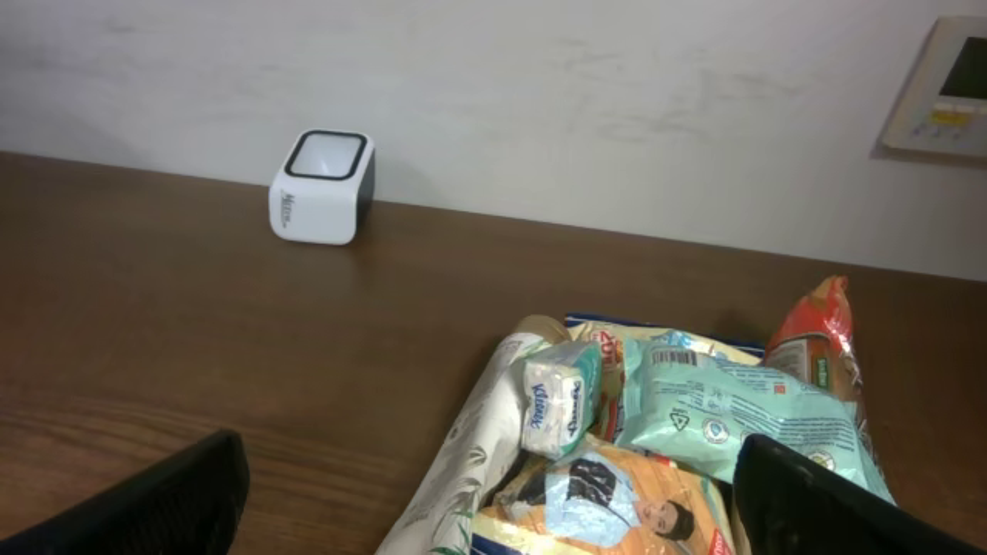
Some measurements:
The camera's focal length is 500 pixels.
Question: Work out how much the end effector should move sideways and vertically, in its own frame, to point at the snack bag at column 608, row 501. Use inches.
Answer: 2.2 inches right / 4.9 inches down.

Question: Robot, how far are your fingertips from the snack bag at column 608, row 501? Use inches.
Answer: Approx. 6.7 inches.

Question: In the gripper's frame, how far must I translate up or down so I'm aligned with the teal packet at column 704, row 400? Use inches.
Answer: 3.5 inches down.

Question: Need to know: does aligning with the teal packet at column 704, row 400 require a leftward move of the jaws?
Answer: No.

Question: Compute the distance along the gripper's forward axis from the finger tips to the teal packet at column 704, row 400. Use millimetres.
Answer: Approx. 131 millimetres.

